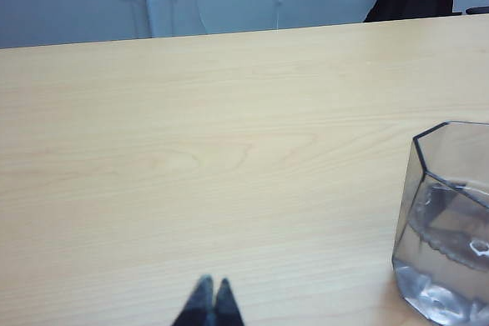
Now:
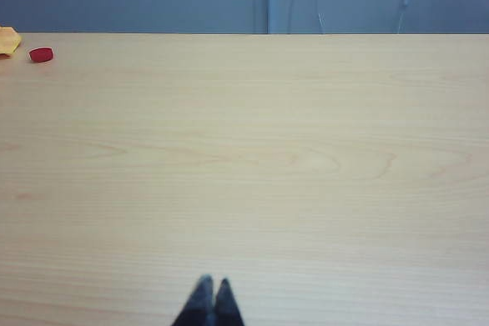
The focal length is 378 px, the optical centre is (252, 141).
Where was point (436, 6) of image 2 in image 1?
[307, 1]
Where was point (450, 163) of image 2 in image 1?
[299, 145]
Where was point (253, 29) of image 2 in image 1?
[135, 35]
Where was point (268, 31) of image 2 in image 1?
[152, 35]
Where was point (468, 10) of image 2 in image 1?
[334, 3]
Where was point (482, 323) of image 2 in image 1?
[320, 284]
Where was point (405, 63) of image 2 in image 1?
[265, 58]
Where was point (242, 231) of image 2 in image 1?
[96, 246]
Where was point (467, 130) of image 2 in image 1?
[315, 113]
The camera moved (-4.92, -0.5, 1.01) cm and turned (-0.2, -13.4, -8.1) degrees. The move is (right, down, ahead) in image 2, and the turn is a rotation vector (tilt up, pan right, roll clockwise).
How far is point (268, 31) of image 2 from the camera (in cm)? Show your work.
In image 1: (152, 35)
Lens distortion: small
With the camera's turn undone = (152, 35) rotated by (0.2, 13.4, 8.1) degrees = (258, 30)
Disparity in x = 258 - 268 = -10 px
Pixels from centre = 258 - 252 = 6 px
Depth = (focal length * move right - pixels from centre * move ahead) / disparity = (378 * (-4.92) - 6 * 1.01) / (-10) = (-1859.76 - 6.06) / (-10) = -1865.82 / (-10) = 186.6 cm
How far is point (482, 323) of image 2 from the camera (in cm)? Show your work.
In image 1: (320, 284)
Lens distortion: small
With the camera's turn undone = (320, 284) rotated by (0.2, 13.4, 8.1) degrees = (394, 307)
Disparity in x = 394 - 482 = -88 px
Pixels from centre = 394 - 252 = 142 px
Depth = (focal length * move right - pixels from centre * move ahead) / disparity = (378 * (-4.92) - 142 * 1.01) / (-88) = (-1859.76 - 143.42) / (-88) = -2003.18 / (-88) = 22.8 cm
